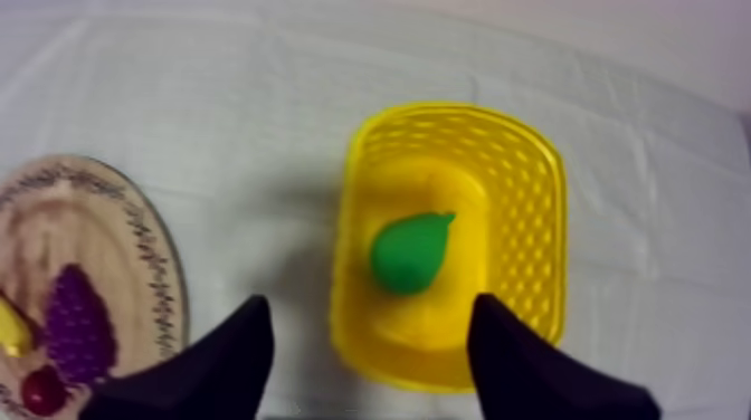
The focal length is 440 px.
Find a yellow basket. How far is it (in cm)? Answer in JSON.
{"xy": [447, 156], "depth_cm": 43.2}
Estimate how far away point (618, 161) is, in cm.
49.1
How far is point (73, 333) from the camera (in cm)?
30.6
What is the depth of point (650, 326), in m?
0.456
